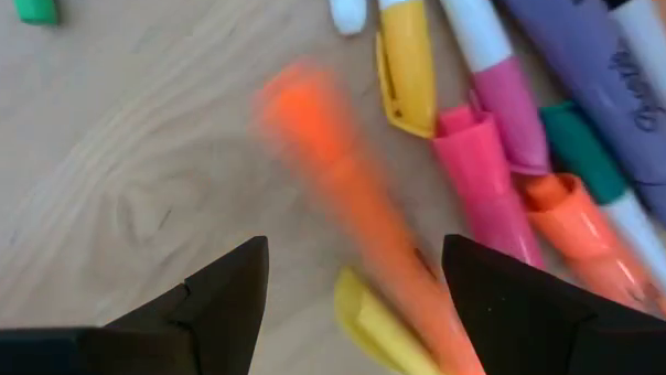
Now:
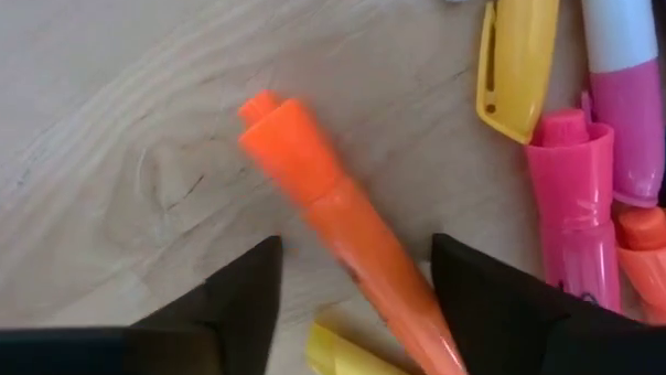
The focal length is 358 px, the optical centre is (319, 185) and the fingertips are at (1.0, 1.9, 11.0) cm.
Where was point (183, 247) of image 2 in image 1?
[163, 275]
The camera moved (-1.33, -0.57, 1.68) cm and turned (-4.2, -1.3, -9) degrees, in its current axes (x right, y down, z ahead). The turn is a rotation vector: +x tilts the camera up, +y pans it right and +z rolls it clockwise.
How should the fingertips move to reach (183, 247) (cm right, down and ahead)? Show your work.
Same point in image 1: (163, 275)
Lens distortion: small
Corrected for the turn = (163, 275) rotated by (4.2, 1.3, 9) degrees = (165, 223)
Disparity in y = 223 - 247 = -24 px
Pixels from centre = 223 - 185 = 38 px
Depth = (focal length · move down - pixels from centre · move ahead) / disparity = (358 · (-0.57) - 38 · 1.68) / (-24) = (-204.06 - 63.84) / (-24) = -267.9 / (-24) = 11.2 cm
Right of the camera = (x - centre x) · depth / focal length = (183 - 319) · 11.2 / 358 = -4.3 cm
Down from the camera = (y - centre y) · depth / focal length = (247 - 185) · 11.2 / 358 = 1.9 cm
Offset = (right, down, depth) - fingertips = (-4.3, 1.9, 11.2) - (1.0, 1.9, 11.0) = (-5.3, 0.0, 0.2) cm
Between the fingers? no
